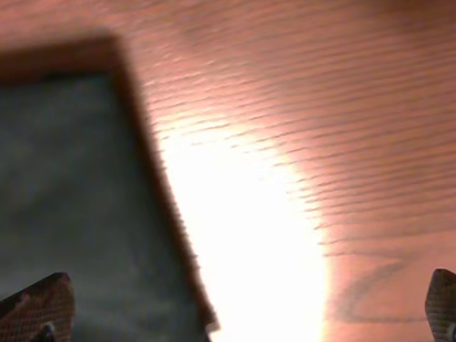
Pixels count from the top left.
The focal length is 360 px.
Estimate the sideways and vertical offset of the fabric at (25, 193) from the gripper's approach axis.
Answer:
Go 0.122 metres left and 0.022 metres down.
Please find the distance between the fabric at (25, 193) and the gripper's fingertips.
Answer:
It's 0.159 metres.
